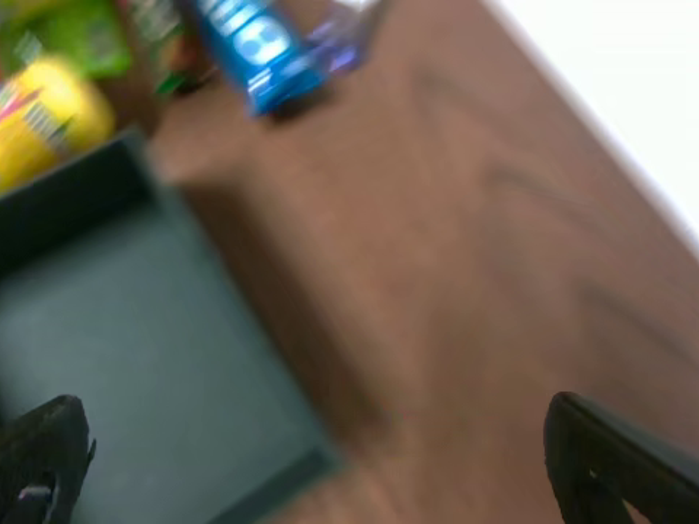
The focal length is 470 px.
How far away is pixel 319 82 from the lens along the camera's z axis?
1.059 ft

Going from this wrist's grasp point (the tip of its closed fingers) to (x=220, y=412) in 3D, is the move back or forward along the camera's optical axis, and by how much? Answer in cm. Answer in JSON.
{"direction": "forward", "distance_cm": 18.6}

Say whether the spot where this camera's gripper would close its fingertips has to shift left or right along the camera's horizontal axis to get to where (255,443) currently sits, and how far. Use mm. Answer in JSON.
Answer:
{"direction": "left", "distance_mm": 49}

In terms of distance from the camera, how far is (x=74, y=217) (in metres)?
0.27

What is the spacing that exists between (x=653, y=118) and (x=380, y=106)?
20.9 centimetres

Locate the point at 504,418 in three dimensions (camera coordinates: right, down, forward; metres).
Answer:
(0.100, 0.102, 0.318)

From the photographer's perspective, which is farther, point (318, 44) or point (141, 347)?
point (318, 44)

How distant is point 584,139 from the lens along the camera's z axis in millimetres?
388

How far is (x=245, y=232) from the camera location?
12.31 inches

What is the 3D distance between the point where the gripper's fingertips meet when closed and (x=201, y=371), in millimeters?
210

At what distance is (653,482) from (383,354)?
0.25 meters

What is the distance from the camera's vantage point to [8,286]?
0.893 ft

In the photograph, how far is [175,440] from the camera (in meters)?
0.27

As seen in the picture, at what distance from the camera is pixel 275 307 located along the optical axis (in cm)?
30.5

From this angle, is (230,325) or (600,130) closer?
(230,325)

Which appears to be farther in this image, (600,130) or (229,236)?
(600,130)

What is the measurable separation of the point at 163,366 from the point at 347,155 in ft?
0.62

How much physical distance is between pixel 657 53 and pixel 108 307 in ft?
1.35

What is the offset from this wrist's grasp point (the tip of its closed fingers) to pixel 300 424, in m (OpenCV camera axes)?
(-0.022, 0.065, 0.194)

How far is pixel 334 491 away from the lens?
0.28m

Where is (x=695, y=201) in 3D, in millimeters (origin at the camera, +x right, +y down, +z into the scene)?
(263, -46, 382)

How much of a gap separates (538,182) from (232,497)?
0.30 metres

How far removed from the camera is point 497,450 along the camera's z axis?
312 millimetres

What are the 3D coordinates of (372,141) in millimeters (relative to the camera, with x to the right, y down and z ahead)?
(16, -88, 349)

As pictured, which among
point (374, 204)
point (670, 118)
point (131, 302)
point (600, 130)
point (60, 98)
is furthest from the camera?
point (600, 130)

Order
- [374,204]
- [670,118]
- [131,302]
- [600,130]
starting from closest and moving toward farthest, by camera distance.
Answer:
[131,302] < [374,204] < [670,118] < [600,130]

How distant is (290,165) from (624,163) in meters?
0.26
